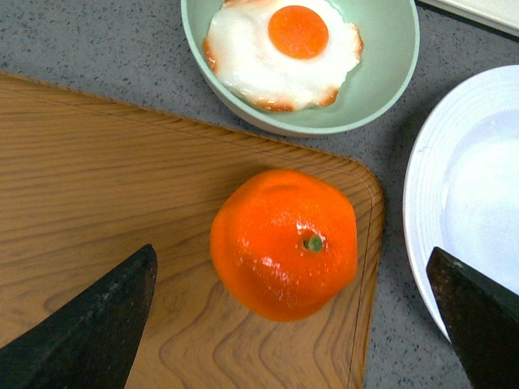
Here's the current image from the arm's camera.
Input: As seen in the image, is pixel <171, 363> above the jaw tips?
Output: no
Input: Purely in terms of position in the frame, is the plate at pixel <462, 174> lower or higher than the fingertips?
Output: higher
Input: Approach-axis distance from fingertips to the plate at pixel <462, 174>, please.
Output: 13.5 centimeters
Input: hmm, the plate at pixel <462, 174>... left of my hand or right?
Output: right
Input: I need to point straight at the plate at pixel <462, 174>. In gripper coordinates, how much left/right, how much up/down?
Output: right: 14.1 centimeters and down: 3.6 centimeters
